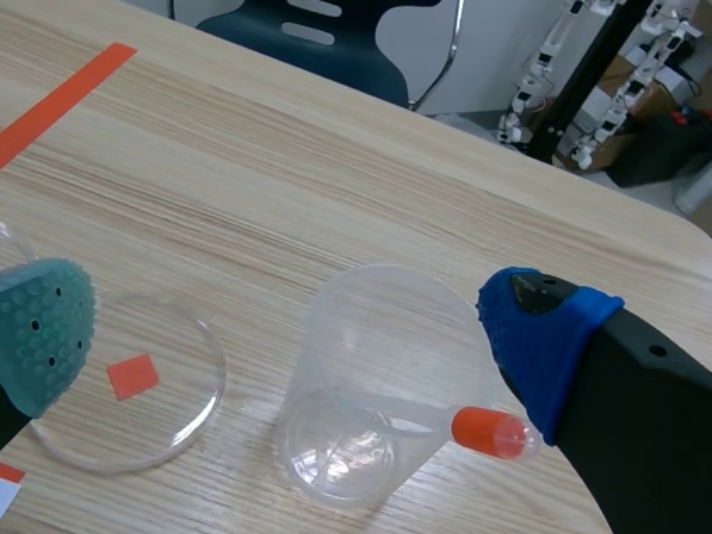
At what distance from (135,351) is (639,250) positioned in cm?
41.5

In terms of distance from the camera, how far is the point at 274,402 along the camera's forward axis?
283mm

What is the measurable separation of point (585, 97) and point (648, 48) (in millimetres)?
224

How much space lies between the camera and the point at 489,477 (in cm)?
29.4

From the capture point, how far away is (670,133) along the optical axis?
67.12 inches

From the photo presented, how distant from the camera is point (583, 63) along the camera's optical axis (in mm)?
1496

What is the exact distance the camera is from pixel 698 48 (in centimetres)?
164.7

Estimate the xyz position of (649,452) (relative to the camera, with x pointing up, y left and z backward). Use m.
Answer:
(-0.026, -0.042, -0.078)

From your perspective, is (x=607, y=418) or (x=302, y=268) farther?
(x=302, y=268)

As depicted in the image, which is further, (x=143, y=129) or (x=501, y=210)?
(x=501, y=210)

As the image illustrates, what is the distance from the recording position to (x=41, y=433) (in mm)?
237

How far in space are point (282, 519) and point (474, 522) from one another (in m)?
0.098

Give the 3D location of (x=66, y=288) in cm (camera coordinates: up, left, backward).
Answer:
(-0.4, 5.7, -10.5)

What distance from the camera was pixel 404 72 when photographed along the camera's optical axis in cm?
142.8

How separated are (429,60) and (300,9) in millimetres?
421

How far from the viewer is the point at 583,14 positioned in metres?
1.460

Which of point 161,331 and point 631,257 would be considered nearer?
point 161,331
